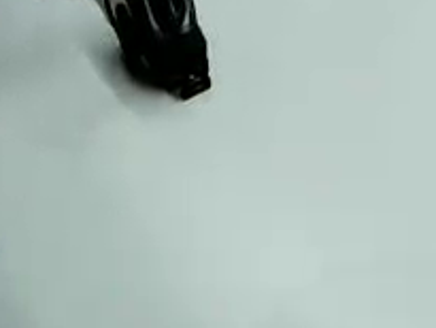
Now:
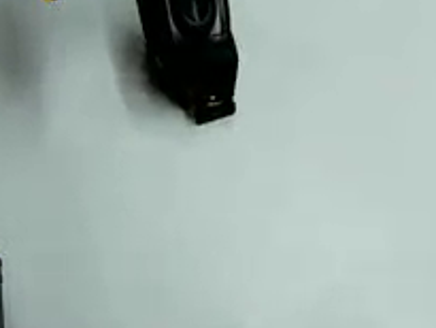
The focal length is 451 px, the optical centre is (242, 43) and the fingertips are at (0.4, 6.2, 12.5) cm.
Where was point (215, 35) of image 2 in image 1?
[185, 27]
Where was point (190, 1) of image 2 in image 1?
[167, 0]
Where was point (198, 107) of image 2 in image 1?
[183, 87]
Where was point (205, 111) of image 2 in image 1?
[188, 88]
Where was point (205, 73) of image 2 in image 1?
[182, 61]
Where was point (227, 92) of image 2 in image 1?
[203, 69]
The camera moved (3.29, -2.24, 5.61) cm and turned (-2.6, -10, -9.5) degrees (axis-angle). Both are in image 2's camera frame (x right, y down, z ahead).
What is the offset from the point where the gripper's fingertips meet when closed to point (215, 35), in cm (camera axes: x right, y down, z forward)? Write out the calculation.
Same point in image 1: (185, 27)
Lens distortion: small
Corrected for the turn = (185, 27) rotated by (2.6, 10, 9.5) degrees = (269, 4)
Disparity in x = 269 - 215 = 54 px
Pixels from centre = 269 - 242 = 27 px
Depth = (focal length × move right - pixels from centre × move ahead) / disparity = (451 × 3.29 - 27 × 5.61) / 54 = (1483.79 - 151.47) / 54 = 1332.32 / 54 = 24.7 cm
Right of the camera = (x - centre x) × depth / focal length = (215 - 242) × 24.7 / 451 = -1.5 cm
Down from the camera = (y - centre y) × depth / focal length = (35 - 43) × 24.7 / 451 = -0.4 cm
From the fingertips = (right, down, depth) - fingertips = (-1.5, -0.4, 24.7) - (0.4, 6.2, 12.5) = (-1.9, -6.6, 12.2) cm
Between the fingers? no
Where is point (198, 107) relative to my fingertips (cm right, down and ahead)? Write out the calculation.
Same point in image 1: (183, 87)
Lens distortion: small
Corrected for the turn = (183, 87) rotated by (2.6, 10, 9.5) degrees = (257, 62)
Disparity in x = 257 - 198 = 59 px
Pixels from centre = 257 - 242 = 15 px
Depth = (focal length × move right - pixels from centre × move ahead) / disparity = (451 × 3.29 - 15 × 5.61) / 59 = (1483.79 - 84.15) / 59 = 1399.64 / 59 = 23.7 cm
Right of the camera = (x - centre x) × depth / focal length = (198 - 242) × 23.7 / 451 = -2.3 cm
Down from the camera = (y - centre y) × depth / focal length = (107 - 43) × 23.7 / 451 = 3.4 cm
From the fingertips = (right, down, depth) - fingertips = (-2.3, 3.4, 23.7) - (0.4, 6.2, 12.5) = (-2.7, -2.8, 11.2) cm
Between the fingers? no
